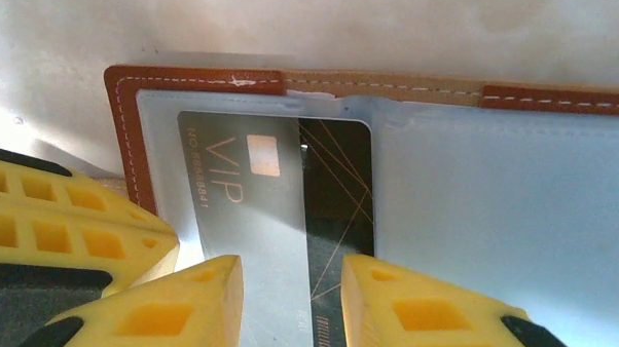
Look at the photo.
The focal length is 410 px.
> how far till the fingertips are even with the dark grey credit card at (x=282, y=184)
around 1.7 centimeters
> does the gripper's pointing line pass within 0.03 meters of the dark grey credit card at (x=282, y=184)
yes
